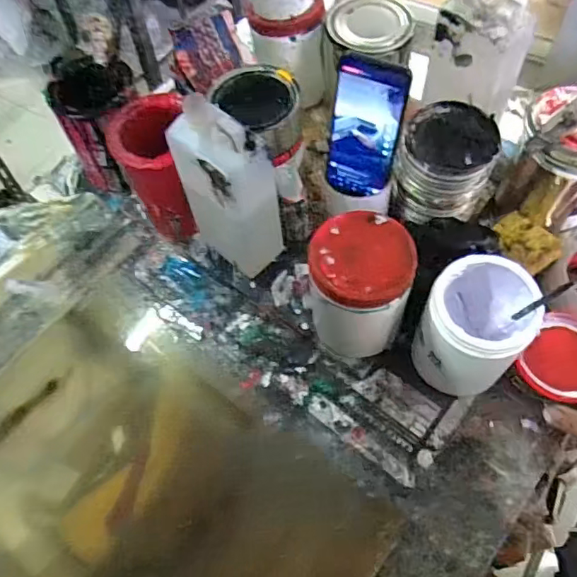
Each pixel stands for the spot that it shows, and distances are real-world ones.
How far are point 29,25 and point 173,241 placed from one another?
89.80 inches

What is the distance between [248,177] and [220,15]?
0.858 ft

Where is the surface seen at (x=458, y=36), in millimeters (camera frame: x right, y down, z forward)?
(190, -282, 599)

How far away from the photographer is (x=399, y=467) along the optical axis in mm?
564

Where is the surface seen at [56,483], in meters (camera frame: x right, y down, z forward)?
(-0.582, 0.488, 1.344)

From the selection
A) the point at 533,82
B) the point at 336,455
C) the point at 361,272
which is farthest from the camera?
the point at 533,82

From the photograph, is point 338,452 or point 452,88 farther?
point 452,88

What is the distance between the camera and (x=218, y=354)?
2.117ft

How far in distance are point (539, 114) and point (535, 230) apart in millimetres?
128

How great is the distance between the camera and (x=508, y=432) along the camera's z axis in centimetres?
57.7

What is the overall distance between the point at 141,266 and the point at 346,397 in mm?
318

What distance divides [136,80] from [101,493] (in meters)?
1.089

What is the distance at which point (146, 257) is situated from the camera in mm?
715

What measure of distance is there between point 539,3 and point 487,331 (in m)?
2.196

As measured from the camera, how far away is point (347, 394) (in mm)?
606

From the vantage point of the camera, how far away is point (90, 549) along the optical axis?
4.257 ft

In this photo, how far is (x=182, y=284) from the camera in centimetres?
68.6

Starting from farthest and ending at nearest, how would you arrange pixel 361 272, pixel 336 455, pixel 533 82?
pixel 533 82 > pixel 336 455 > pixel 361 272

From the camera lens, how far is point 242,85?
0.674 meters

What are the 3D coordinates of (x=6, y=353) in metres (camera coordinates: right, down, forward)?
(-0.144, 0.033, 0.273)

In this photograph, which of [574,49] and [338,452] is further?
[574,49]

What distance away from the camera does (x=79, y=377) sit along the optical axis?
1.516 metres
